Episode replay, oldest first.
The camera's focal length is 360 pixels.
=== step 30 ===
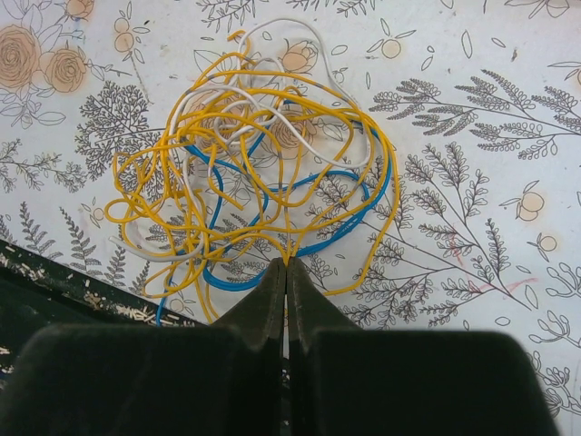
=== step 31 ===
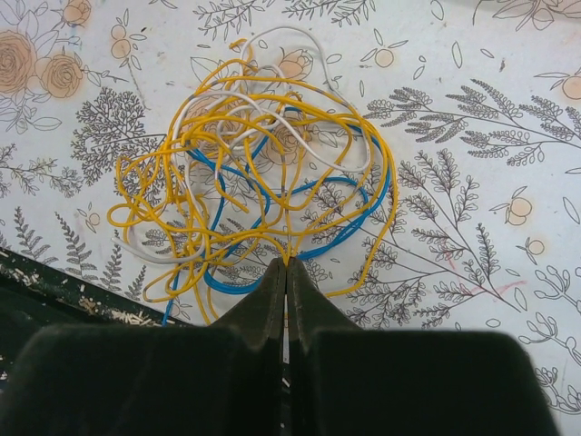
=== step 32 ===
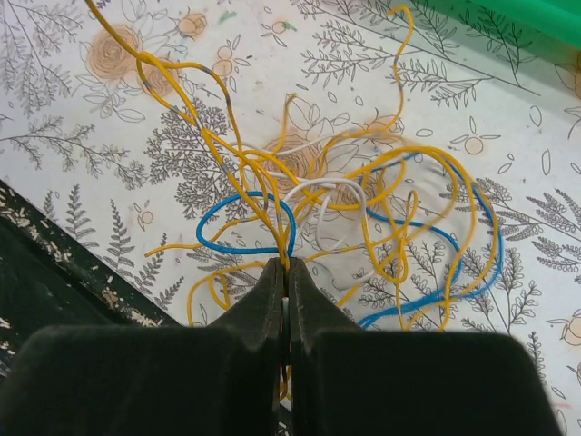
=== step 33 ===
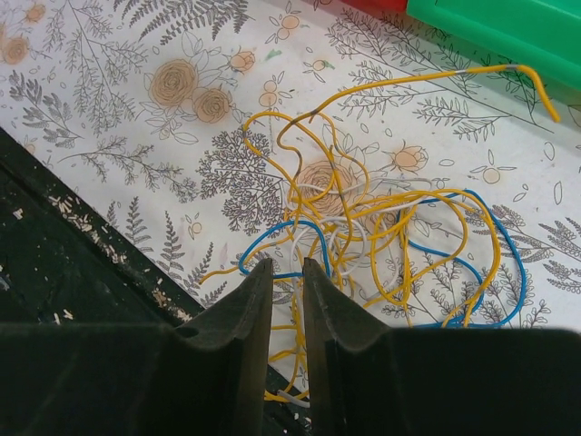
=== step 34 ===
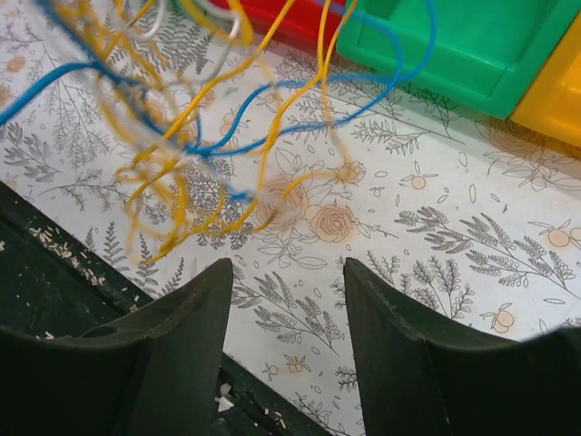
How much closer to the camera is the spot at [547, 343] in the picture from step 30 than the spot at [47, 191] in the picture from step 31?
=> 55 millimetres
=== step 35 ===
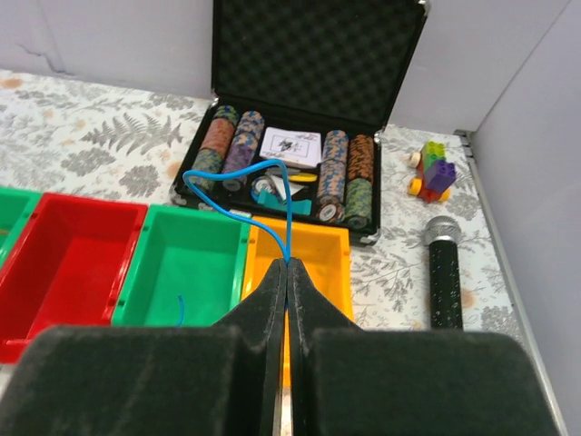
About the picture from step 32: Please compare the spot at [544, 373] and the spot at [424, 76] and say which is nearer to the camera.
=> the spot at [544, 373]
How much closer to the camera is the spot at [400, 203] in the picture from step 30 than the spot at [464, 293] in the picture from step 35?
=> 330 millimetres
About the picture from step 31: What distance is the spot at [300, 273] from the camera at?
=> 123 millimetres
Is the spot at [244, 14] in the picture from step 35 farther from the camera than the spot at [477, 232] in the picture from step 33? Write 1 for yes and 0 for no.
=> 1
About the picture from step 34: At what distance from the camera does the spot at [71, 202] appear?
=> 300 millimetres
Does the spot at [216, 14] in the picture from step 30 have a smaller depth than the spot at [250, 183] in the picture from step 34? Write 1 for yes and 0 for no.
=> 1
